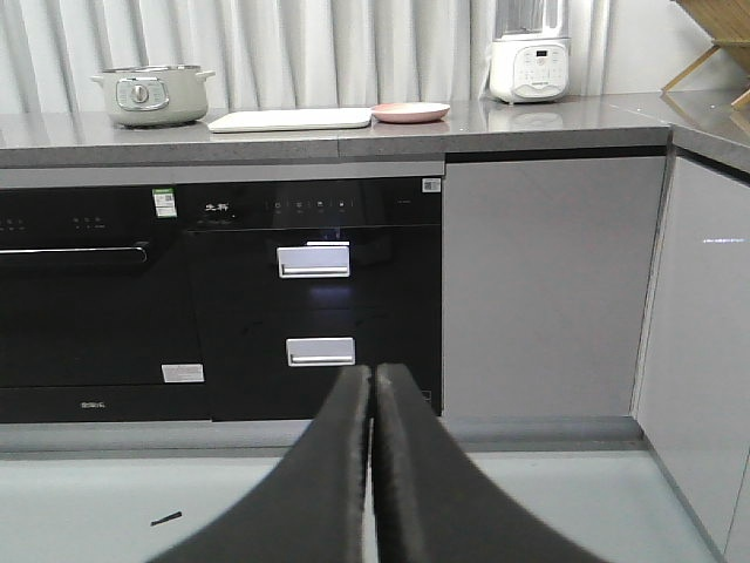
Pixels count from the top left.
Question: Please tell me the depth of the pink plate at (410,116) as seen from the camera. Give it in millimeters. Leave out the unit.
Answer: 1337

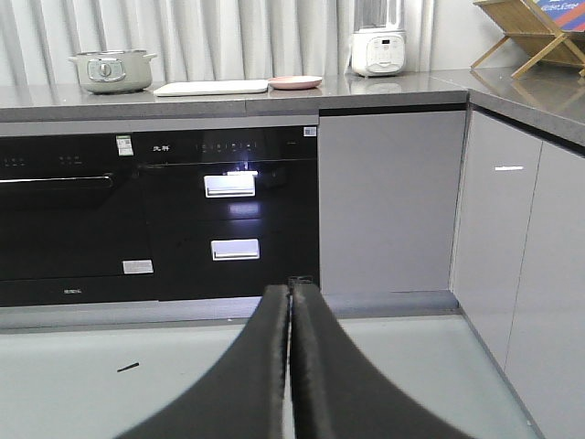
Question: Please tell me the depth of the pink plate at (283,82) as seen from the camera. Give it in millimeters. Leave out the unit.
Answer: 1594

